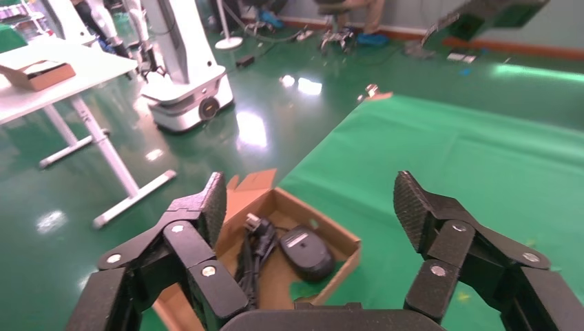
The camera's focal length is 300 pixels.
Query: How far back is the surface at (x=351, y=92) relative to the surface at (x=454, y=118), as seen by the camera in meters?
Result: 1.69
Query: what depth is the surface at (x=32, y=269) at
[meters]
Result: 1.39
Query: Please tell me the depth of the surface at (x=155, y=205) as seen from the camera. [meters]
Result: 1.64
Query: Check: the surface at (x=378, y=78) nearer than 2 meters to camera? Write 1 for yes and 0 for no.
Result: 0
